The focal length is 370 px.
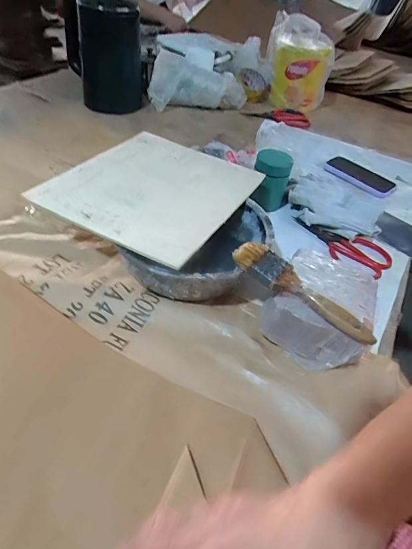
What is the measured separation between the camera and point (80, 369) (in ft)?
1.224

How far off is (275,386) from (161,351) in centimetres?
13.4

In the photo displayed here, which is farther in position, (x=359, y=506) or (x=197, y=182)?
(x=197, y=182)

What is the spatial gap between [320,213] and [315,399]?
0.360m

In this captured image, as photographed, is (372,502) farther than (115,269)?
No

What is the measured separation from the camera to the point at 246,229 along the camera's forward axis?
0.553 m

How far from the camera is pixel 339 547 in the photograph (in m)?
0.259

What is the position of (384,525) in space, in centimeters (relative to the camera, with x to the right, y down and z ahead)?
(12.4, 17.5, 26.1)

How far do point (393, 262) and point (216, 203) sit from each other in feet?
1.015

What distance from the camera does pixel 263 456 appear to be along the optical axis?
347 millimetres

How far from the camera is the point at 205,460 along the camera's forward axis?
338 millimetres

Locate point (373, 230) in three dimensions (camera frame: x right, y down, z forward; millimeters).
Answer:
(286, -75, 642)

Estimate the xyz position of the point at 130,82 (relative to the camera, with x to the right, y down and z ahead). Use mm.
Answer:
(-191, -485, 948)

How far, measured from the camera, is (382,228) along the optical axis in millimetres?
674

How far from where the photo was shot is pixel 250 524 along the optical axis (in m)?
0.278

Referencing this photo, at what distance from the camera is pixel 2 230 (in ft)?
1.807

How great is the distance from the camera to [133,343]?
43.9 centimetres

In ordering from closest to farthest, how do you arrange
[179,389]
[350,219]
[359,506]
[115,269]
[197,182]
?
[359,506]
[179,389]
[115,269]
[197,182]
[350,219]

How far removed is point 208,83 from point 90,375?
0.917 meters

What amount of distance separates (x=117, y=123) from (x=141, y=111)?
0.125 m

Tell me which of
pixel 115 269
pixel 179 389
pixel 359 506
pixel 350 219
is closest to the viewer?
pixel 359 506

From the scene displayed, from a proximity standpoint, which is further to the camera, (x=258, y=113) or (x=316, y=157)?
(x=258, y=113)

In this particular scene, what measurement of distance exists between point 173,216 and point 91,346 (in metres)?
0.210
